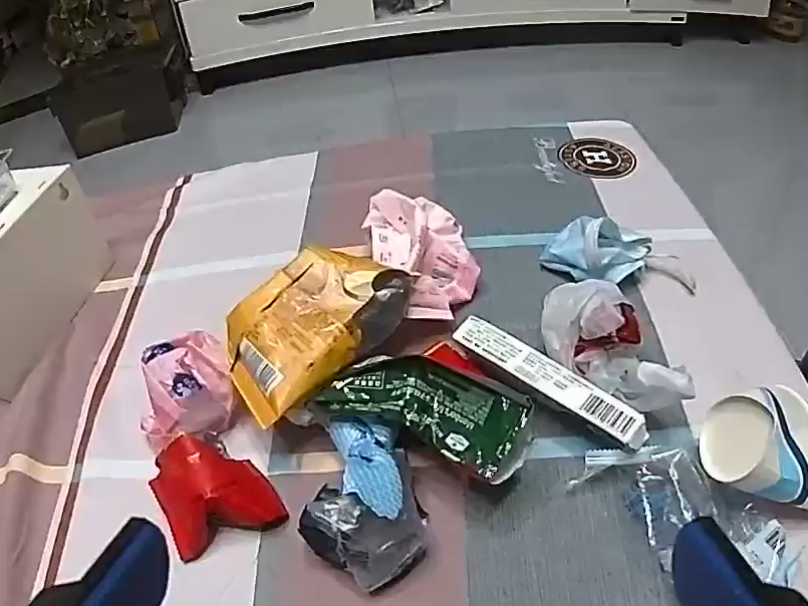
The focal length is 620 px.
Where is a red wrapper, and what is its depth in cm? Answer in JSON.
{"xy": [213, 494], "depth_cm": 32.8}
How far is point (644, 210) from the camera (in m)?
0.533
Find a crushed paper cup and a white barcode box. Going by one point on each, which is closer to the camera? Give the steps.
Crushed paper cup: pixel (765, 448), depth: about 28.5 cm
White barcode box: pixel (549, 378), depth: about 36.7 cm
Depths: 28.5 < 36.7
Closer to the camera: crushed paper cup
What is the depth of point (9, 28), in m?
2.597
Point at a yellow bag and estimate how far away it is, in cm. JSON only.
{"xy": [298, 328], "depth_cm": 37.1}
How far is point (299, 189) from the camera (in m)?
0.594
